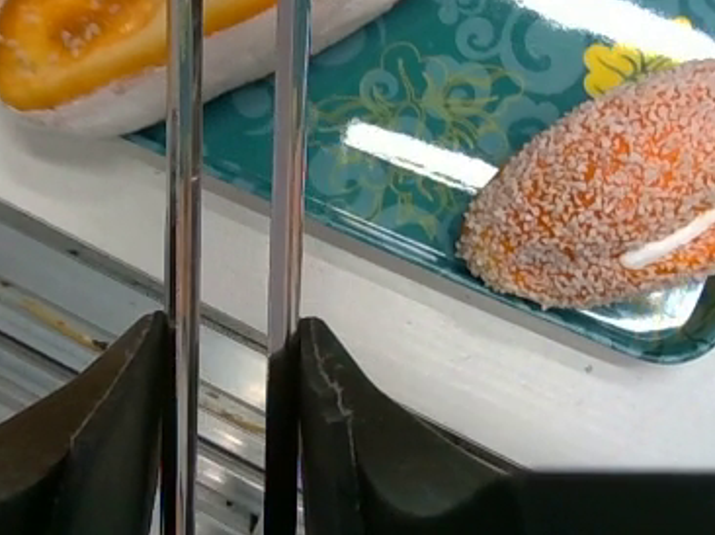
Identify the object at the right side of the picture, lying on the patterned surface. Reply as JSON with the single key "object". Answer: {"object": "bun with a grainy coating"}
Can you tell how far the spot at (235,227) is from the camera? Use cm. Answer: 28
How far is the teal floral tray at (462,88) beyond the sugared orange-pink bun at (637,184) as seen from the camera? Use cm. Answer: 6
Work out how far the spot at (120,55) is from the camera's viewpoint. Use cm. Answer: 23
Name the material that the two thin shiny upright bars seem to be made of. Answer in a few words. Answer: Shiny metal
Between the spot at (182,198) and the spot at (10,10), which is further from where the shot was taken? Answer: spot at (10,10)
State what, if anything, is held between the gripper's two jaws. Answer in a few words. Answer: Nothing, the gap is empty
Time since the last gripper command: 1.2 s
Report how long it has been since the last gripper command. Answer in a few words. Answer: 1.2 s
